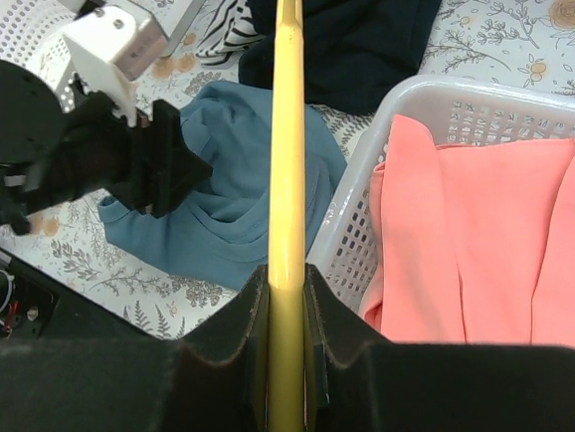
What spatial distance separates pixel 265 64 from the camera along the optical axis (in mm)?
436

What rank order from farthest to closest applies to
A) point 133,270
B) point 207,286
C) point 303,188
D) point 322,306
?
point 133,270 → point 207,286 → point 303,188 → point 322,306

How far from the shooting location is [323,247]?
30.2 cm

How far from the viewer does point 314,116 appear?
0.42 meters

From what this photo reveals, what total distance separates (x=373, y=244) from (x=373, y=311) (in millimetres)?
63

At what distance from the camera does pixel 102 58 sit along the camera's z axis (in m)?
0.24

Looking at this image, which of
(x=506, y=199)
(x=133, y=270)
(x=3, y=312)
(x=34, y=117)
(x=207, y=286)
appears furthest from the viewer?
(x=3, y=312)

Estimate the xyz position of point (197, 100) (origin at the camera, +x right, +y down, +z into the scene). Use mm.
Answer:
(-116, -149, 505)

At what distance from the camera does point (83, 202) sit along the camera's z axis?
1.832 feet

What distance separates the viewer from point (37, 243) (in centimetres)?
57.3

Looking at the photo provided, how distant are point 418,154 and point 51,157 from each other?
0.24 meters

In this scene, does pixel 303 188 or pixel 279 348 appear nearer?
pixel 279 348

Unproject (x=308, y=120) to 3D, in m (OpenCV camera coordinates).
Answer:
(0.023, -0.101, 0.418)

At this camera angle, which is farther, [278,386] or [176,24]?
[176,24]

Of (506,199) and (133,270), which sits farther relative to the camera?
(133,270)

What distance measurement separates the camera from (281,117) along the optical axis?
13.6cm

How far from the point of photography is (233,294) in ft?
1.43

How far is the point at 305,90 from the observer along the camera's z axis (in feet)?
1.52

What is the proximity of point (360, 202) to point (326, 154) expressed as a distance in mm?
106

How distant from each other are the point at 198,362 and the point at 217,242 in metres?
0.38

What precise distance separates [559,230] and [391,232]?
0.11 metres

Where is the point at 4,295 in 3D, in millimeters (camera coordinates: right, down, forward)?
(-396, 111, 543)

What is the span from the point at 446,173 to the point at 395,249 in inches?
2.89
